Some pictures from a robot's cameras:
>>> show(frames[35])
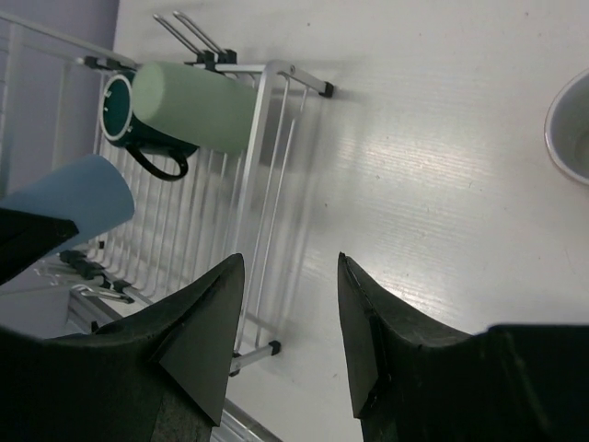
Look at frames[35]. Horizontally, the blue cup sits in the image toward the left.
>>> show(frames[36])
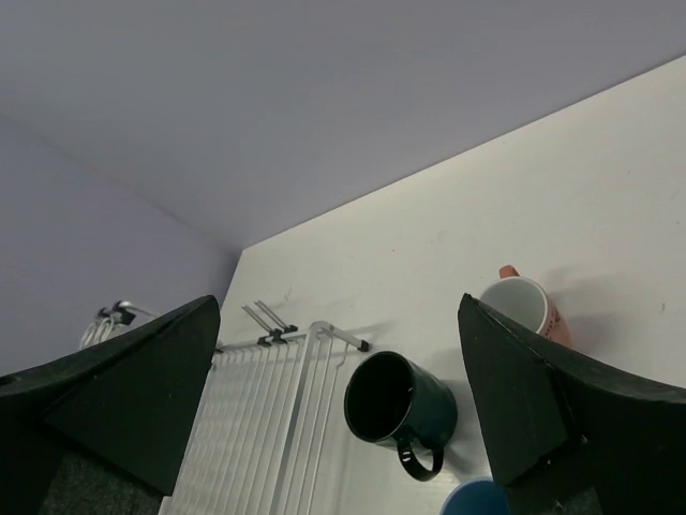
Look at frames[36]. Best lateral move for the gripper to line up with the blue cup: right.
